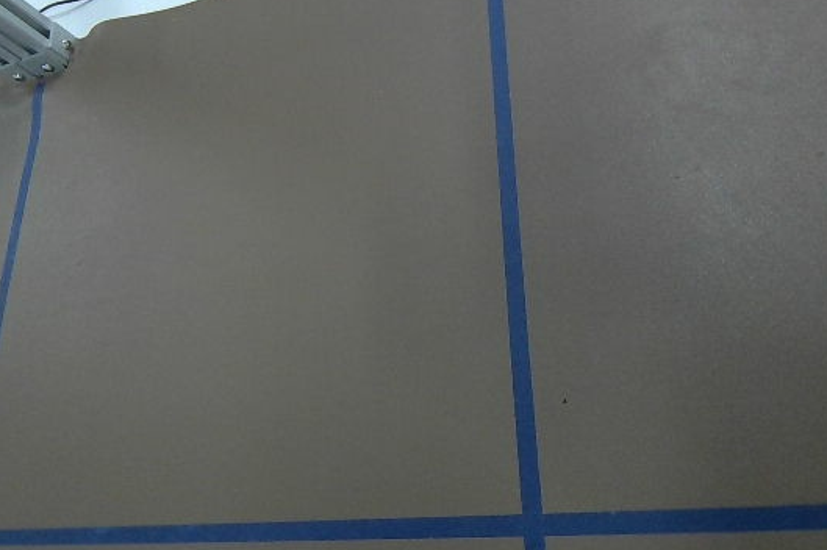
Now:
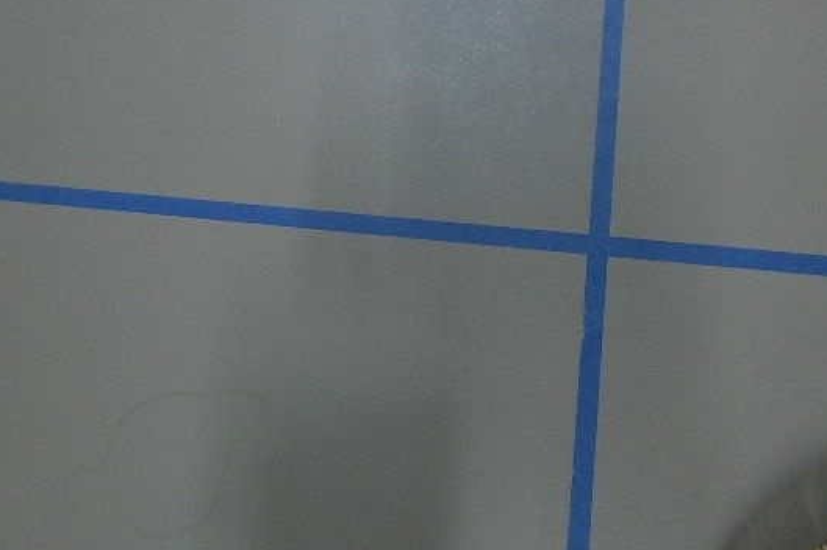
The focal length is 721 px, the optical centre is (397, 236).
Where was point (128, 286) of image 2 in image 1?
out of view
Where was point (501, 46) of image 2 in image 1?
out of view
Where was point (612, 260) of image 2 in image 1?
out of view
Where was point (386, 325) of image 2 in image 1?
out of view
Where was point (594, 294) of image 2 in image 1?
out of view
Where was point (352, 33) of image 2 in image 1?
out of view
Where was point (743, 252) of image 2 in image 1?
out of view
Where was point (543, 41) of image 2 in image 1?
out of view
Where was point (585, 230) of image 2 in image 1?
out of view
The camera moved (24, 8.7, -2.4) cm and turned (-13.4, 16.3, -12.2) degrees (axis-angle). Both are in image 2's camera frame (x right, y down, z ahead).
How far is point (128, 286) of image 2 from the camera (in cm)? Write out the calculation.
In image 1: out of view, so can't triangulate
Estimated depth ≈ 37.1 cm
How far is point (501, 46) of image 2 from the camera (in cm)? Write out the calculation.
In image 1: out of view, so can't triangulate
Estimated depth ≈ 38.0 cm
